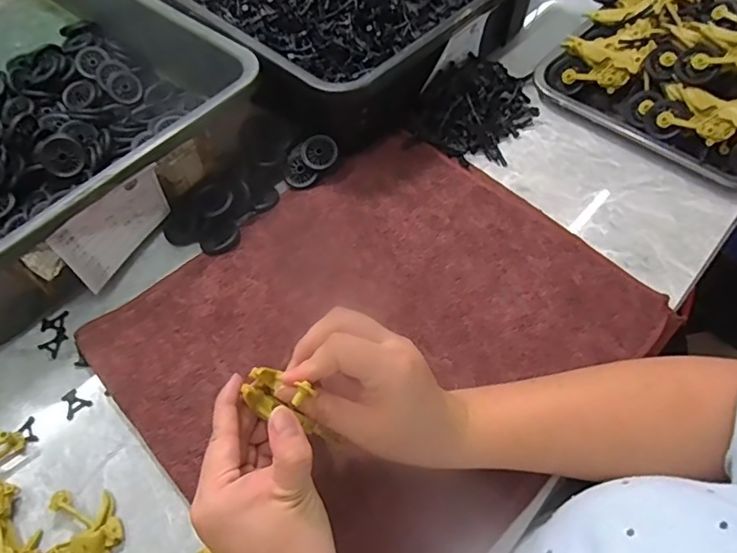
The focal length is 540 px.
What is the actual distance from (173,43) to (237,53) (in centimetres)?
11.6

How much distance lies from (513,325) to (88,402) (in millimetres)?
354

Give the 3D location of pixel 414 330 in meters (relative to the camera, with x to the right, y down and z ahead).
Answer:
(0.037, 0.044, 0.447)

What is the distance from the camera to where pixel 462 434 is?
334 millimetres

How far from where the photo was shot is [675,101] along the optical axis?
1.781 feet

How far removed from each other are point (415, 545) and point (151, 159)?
0.370m

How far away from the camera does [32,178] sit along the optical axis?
1.741ft

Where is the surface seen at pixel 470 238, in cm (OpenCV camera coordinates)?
(9.4, -3.5, 50.5)

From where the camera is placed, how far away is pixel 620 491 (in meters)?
0.317

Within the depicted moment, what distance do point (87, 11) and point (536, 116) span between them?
574mm

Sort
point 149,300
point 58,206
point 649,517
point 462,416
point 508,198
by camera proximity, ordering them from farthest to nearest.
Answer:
1. point 508,198
2. point 149,300
3. point 58,206
4. point 462,416
5. point 649,517

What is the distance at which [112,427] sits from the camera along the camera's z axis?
0.423 meters

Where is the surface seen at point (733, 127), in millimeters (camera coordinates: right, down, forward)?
(337, -138, 510)

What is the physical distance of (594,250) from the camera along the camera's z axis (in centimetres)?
50.2

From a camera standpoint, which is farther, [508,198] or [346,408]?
[508,198]

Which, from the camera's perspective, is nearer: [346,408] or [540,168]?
[346,408]

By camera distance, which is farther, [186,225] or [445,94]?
[445,94]

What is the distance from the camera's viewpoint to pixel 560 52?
620mm

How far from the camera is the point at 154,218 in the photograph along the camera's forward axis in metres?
0.504

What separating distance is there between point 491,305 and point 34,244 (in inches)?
14.41

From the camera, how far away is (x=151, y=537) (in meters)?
0.379

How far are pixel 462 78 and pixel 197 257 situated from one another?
1.064 ft

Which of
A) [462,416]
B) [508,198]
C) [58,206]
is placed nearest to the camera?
[462,416]
